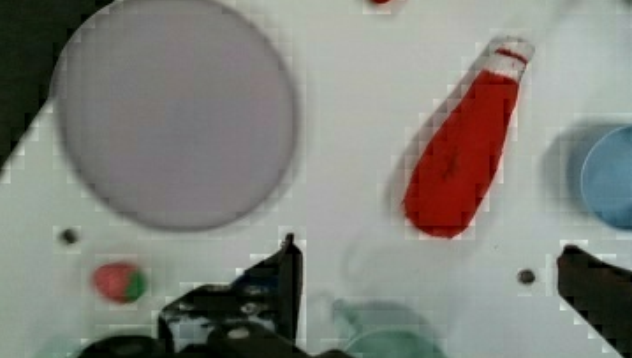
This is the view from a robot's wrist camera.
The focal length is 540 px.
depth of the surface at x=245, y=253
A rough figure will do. 21 in.
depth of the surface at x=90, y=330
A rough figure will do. 21 in.
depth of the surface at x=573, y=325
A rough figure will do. 21 in.
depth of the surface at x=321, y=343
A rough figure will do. 21 in.
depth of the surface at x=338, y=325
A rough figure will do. 21 in.
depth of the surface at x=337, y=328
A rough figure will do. 21 in.
